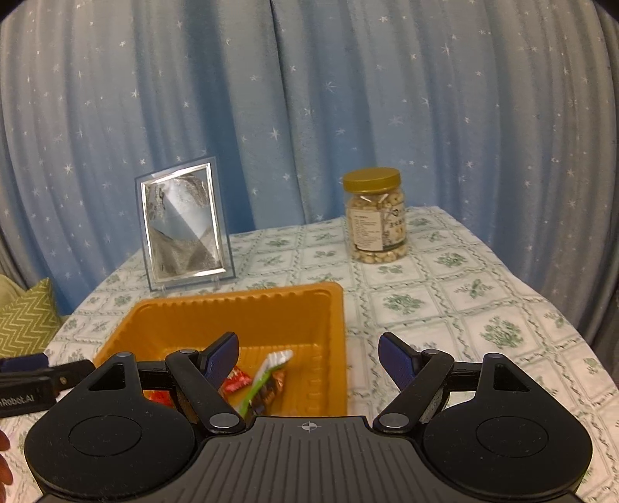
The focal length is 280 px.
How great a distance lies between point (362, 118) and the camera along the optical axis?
63.8cm

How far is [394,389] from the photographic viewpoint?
0.825 ft

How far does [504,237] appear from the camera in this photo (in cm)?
74.4

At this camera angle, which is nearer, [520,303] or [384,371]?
[384,371]

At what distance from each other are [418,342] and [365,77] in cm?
59.8

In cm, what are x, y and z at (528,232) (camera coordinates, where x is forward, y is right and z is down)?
(65.6, 63.4, -10.1)

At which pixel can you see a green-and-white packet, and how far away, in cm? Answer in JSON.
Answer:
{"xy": [267, 372], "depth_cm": 26.1}

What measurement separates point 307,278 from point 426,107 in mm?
482

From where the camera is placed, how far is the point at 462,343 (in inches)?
10.91

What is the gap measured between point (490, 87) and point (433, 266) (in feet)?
1.946

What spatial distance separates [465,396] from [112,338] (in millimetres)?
376

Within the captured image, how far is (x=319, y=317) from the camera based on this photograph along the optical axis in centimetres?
31.0

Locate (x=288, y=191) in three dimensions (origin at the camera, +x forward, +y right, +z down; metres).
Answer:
(0.673, -0.048, -0.182)

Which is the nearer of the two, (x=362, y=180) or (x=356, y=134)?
(x=362, y=180)

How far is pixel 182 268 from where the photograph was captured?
18.78 inches

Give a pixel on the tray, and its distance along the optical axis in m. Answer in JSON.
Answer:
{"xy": [240, 310], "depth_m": 0.320}

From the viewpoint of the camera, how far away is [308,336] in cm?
32.0

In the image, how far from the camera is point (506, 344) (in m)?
0.257

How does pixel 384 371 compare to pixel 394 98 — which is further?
pixel 394 98
